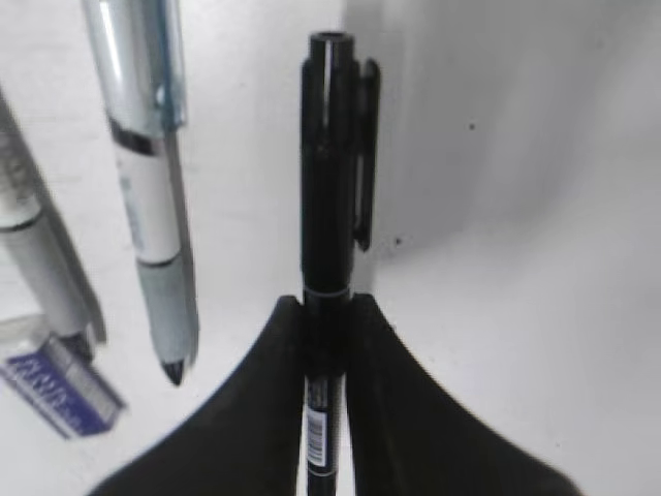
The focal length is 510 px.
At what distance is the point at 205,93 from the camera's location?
111 millimetres

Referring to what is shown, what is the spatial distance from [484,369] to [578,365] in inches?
1.17

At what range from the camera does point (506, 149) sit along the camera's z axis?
119mm

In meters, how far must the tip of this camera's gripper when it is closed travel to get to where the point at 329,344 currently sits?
0.011

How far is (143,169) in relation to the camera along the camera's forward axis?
11.6 centimetres

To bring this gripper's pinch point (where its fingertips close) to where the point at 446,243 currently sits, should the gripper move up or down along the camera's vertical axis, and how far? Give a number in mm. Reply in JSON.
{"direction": "up", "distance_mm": 22}

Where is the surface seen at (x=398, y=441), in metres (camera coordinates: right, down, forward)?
(0.008, 0.027, 0.065)

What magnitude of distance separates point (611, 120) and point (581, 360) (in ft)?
0.277

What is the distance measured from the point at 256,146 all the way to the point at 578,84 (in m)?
0.072

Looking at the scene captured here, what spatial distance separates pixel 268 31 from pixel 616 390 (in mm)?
160

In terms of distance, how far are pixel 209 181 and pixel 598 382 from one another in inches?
5.59

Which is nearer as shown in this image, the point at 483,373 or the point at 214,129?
the point at 214,129

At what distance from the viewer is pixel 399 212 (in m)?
0.130

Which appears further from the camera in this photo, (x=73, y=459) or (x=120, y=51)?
(x=73, y=459)

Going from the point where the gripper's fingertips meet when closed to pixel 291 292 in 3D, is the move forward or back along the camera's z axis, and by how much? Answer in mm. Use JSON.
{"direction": "forward", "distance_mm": 27}

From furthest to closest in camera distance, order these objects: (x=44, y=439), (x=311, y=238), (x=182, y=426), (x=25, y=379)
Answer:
(x=44, y=439)
(x=25, y=379)
(x=311, y=238)
(x=182, y=426)

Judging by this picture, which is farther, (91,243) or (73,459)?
(73,459)

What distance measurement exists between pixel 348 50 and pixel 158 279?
0.277 feet

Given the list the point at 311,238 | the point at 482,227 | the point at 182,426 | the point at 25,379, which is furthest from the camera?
the point at 25,379

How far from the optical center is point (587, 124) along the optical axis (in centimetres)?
11.5

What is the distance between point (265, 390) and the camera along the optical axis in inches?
3.11

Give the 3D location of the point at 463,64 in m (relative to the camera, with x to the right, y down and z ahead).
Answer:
(0.027, -0.035, 0.107)

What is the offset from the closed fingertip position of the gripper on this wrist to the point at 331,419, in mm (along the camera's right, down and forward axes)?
(1, 21, 3)

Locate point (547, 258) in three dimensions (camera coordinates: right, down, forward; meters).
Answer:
(0.059, 0.008, 0.139)

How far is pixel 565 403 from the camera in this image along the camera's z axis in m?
0.177

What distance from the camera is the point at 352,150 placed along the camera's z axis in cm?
8.8

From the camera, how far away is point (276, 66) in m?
0.107
